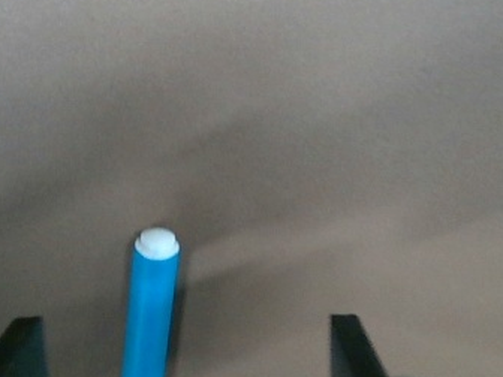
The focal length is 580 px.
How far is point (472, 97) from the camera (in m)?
0.198
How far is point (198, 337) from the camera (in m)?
0.220
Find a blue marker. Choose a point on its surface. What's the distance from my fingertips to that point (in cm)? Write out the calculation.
Where the fingertips would meet: pixel (186, 334), depth ~ 16.4 cm
Blue marker: pixel (147, 352), depth ~ 20.7 cm
Ahead = object depth - fingertip depth = 20.7 - 16.4 = 4.3 cm
Right of the fingertips ~ -1.7 cm
Down from the fingertips ~ 2.2 cm
Total distance = sqrt(ahead**2 + right**2 + down**2) = sqrt(4.3**2 + (-1.7)**2 + 2.2**2) = 5.1 cm
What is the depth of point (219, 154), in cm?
20.1
